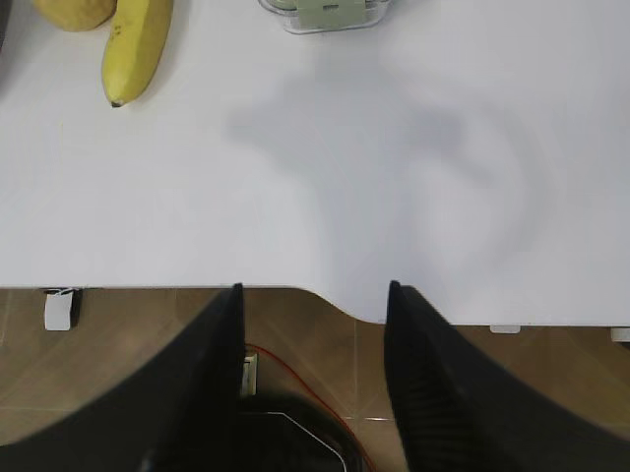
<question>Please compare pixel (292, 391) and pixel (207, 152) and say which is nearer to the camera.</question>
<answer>pixel (207, 152)</answer>
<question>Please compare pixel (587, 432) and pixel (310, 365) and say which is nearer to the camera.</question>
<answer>pixel (587, 432)</answer>
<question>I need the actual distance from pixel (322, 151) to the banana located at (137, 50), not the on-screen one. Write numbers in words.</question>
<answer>fifteen centimetres</answer>
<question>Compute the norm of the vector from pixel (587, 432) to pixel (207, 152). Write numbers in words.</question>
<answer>thirty-three centimetres</answer>
